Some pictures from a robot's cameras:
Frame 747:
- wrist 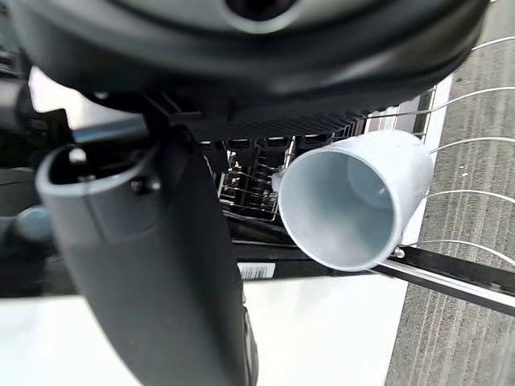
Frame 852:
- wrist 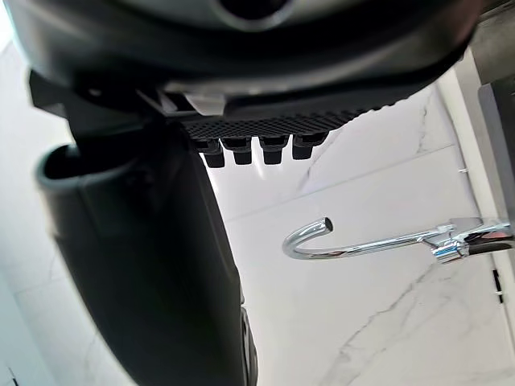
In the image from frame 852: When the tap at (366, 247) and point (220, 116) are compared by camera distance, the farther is the tap at (366, 247).
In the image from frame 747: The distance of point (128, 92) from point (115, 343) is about 5.5 centimeters.
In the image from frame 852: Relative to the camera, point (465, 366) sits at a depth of 52.0 centimeters.
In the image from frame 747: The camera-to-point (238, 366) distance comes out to 7.1 centimeters.
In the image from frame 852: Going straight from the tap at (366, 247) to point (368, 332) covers 26.7 centimeters.
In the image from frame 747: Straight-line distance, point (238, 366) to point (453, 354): 70.1 centimeters.
